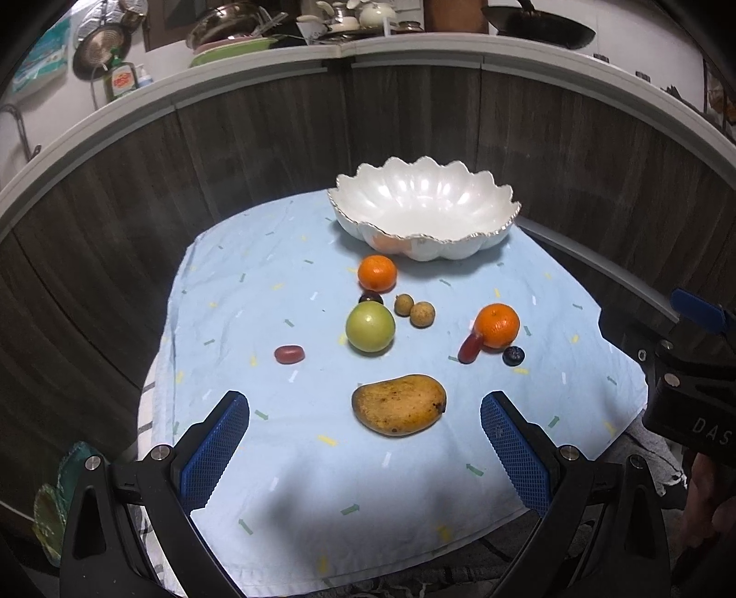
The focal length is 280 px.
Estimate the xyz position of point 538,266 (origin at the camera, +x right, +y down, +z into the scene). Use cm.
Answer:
(24.8, -6.6, 34.2)

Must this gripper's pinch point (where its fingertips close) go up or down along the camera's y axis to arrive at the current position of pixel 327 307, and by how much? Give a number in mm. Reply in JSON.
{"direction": "up", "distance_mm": 41}

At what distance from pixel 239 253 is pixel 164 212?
22.9 cm

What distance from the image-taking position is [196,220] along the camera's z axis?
50.4 centimetres

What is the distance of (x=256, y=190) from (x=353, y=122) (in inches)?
13.04

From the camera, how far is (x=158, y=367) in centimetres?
27.4

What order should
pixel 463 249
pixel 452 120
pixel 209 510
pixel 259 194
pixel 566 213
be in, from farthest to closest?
pixel 259 194 → pixel 452 120 → pixel 566 213 → pixel 463 249 → pixel 209 510

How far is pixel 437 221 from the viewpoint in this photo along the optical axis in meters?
0.43

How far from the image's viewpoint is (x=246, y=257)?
404 millimetres

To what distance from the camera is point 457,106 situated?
45.3cm

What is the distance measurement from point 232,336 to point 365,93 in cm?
65.9

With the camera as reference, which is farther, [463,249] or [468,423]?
[463,249]

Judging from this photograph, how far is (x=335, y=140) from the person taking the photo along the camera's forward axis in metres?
0.68

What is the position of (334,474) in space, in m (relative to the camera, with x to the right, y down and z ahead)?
(-0.024, 0.129, 0.199)

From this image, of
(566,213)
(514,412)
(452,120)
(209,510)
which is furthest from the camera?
(452,120)

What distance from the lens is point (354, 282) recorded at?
35.2 cm

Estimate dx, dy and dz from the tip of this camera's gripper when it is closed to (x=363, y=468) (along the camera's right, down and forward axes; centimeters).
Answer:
(-0.1, 8.9, 7.0)

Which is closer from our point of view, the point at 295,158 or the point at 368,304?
the point at 368,304

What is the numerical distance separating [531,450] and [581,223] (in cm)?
57.6

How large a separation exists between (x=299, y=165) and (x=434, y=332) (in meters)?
0.58

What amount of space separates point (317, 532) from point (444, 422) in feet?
0.46

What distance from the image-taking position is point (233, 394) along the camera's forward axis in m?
0.10

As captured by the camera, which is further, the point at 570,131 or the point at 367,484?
the point at 570,131

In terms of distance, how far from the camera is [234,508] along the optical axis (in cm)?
17.6

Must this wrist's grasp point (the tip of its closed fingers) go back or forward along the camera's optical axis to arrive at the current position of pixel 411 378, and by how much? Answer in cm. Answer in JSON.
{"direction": "forward", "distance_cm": 9.1}

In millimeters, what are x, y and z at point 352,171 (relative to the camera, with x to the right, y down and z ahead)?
(-37, -427, 781)

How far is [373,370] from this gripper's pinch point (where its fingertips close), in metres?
0.14
